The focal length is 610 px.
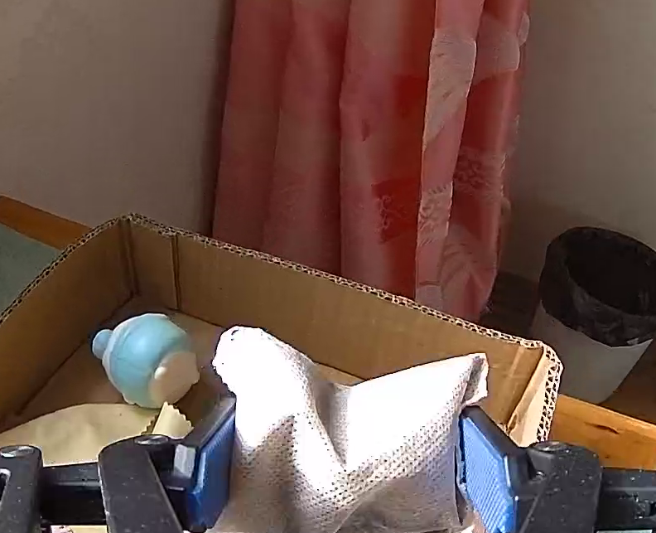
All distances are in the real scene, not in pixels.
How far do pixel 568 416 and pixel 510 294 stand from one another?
2.797 ft

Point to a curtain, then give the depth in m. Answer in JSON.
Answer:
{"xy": [374, 36], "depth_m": 0.658}

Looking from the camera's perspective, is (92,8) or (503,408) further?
(92,8)

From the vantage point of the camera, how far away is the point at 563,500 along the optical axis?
0.247 feet

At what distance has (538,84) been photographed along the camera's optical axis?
3.254ft

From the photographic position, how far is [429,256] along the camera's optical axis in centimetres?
81.8

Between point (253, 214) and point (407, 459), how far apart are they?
2.334 ft

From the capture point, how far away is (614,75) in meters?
0.929

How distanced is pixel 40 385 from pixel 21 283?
10.9 cm

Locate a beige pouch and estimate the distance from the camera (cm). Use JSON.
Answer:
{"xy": [345, 442], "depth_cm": 13.3}

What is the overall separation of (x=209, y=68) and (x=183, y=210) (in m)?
0.189

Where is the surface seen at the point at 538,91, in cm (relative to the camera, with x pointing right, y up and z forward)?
(36.3, 30.4, 99.8)

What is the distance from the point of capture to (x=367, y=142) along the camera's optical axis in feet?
2.380

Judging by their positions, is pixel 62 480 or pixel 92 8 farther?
pixel 92 8

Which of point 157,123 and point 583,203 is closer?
point 157,123

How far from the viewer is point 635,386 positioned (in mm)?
1085

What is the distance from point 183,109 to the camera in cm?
70.9

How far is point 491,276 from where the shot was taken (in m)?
0.984

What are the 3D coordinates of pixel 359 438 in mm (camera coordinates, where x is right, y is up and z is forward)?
(7, -38, 133)

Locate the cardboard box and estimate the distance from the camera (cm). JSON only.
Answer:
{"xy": [349, 313], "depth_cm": 32.1}
